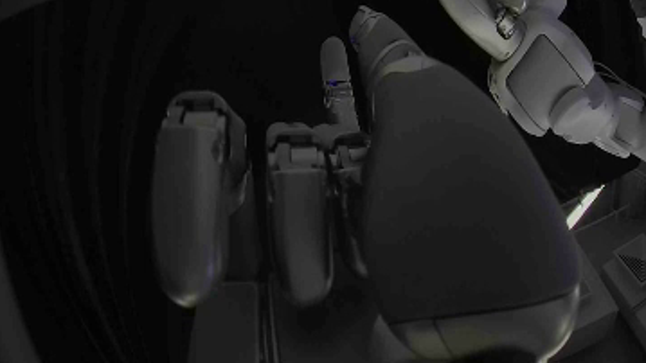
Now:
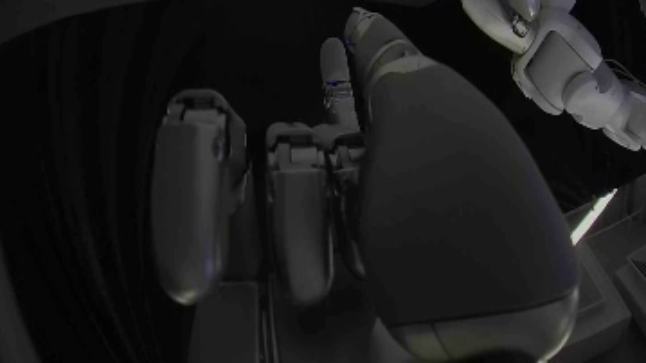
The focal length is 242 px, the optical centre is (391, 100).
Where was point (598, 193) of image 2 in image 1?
[585, 188]
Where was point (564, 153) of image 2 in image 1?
[552, 148]
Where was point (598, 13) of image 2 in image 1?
[588, 9]
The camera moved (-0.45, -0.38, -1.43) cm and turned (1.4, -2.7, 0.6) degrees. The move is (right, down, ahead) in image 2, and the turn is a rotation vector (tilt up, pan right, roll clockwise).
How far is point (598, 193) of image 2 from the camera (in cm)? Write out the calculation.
In image 1: (585, 188)
Lens distortion: too large to triangulate
Estimated depth ≈ 103.9 cm
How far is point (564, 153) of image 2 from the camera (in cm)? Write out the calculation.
In image 1: (552, 148)
Lens distortion: too large to triangulate
Estimated depth ≈ 105.2 cm
